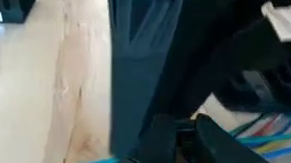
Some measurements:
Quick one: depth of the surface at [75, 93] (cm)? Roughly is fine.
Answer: Approx. 25 centimeters.
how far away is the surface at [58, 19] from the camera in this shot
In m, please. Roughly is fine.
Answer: Approx. 0.33 meters.
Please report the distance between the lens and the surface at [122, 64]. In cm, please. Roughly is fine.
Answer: Approx. 14 centimeters.
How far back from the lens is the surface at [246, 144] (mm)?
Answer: Approx. 219 millimeters.
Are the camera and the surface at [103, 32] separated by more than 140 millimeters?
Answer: Yep.
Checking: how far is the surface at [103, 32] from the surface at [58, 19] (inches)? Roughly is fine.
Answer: Approx. 2 inches.
